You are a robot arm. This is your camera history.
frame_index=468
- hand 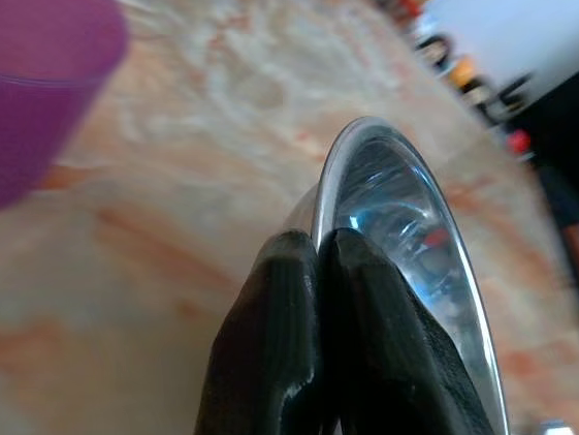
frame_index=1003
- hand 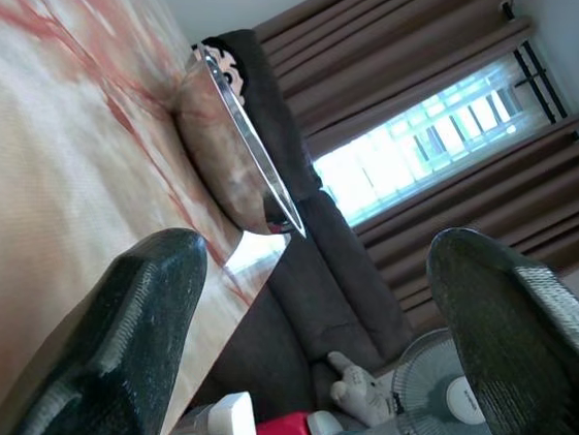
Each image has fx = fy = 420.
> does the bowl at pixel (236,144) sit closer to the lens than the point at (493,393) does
no
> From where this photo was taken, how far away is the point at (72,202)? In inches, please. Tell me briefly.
The point at (72,202) is at a depth of 5.4 inches.
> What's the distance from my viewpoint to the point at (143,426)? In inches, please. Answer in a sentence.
The camera sees the point at (143,426) at a depth of 2.8 inches.
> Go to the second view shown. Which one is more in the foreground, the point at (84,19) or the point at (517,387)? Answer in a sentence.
From the camera's viewpoint, the closer of the point at (84,19) and the point at (517,387) is the point at (517,387).
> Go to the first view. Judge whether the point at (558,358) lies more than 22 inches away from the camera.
no
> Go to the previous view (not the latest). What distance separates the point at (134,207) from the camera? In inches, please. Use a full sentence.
The distance from the camera to the point at (134,207) comes out to 8.0 inches.
